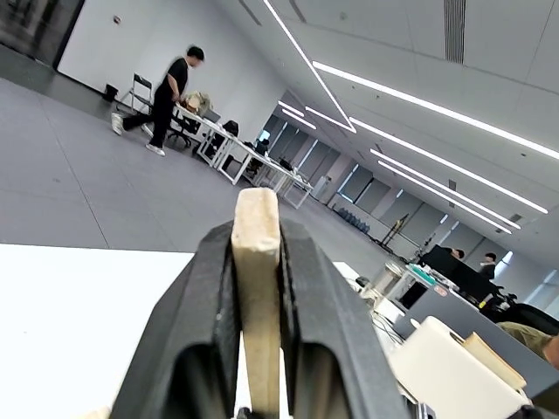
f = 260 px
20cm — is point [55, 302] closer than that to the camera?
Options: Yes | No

No

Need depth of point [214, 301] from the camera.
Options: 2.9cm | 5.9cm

5.9cm

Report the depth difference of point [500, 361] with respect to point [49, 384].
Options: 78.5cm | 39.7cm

39.7cm

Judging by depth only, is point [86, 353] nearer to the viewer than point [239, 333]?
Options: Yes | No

No

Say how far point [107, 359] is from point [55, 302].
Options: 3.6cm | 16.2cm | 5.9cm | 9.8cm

9.8cm

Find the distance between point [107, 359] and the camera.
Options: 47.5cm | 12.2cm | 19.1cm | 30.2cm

30.2cm

